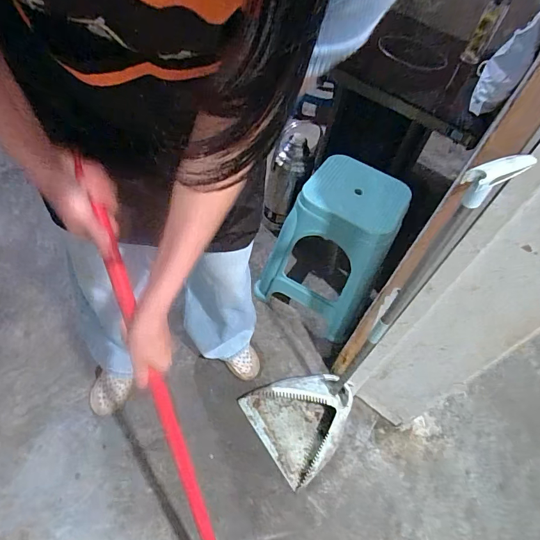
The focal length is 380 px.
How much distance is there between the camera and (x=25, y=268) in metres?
1.248

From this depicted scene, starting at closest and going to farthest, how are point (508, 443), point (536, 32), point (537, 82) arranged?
point (537, 82) → point (536, 32) → point (508, 443)

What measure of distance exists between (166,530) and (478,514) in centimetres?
81.1

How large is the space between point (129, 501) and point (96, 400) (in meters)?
0.268

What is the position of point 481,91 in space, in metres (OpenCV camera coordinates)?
(0.572, -0.480, 1.043)

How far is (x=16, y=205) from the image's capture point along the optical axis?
136.5cm

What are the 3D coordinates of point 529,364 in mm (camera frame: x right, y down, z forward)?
(909, 332, 1324)

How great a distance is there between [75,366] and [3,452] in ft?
0.823

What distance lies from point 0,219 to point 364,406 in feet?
4.439

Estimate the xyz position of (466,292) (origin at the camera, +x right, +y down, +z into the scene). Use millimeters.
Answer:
(382, 45, 740)

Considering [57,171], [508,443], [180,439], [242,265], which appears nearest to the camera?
[57,171]

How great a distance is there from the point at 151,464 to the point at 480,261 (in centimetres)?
87.7

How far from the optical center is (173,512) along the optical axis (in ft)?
2.934

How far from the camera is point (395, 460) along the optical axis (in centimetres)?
105.2

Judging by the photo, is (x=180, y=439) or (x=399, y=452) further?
(x=399, y=452)

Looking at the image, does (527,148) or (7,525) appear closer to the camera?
(527,148)

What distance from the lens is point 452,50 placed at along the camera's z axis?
1323 mm

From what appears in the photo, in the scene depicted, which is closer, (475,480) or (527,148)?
(527,148)

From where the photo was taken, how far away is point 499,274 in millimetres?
681

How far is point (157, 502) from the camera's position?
897mm

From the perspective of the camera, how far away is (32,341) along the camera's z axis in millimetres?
1115

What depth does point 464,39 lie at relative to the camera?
1.301m

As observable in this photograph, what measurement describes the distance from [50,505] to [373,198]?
109.4 cm
